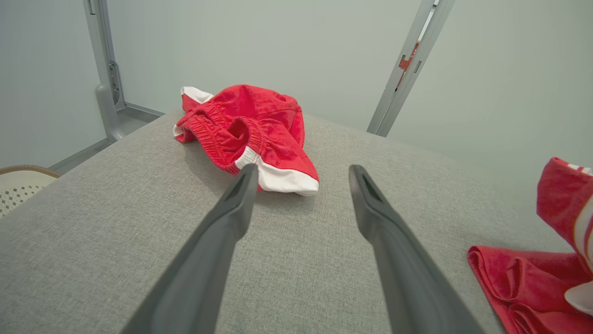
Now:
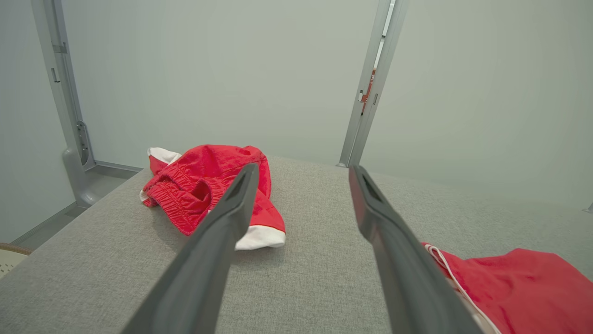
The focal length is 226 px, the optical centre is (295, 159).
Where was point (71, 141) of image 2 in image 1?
[104, 77]
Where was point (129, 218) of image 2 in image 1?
[162, 150]
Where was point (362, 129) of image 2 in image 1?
[398, 99]
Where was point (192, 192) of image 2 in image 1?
[228, 129]
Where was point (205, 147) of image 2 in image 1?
[243, 87]
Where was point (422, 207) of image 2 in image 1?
[457, 183]
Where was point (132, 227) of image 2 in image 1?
[165, 159]
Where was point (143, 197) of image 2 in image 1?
[177, 132]
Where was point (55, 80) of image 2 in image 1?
[91, 11]
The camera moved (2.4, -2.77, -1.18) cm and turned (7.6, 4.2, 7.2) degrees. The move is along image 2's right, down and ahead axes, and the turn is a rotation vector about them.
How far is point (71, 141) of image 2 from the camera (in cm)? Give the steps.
Same point in image 1: (104, 77)
Lens distortion: too large to triangulate
Depth ≈ 62.7 cm
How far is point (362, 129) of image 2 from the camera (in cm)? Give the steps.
Same point in image 1: (398, 99)
Lens distortion: small
With the camera's turn undone = (398, 99) rotated by (-7.6, -4.2, -7.2) degrees = (370, 121)
Shift in x = 370 - 362 = 8 px, too small to triangulate
Depth ≈ 77.6 cm
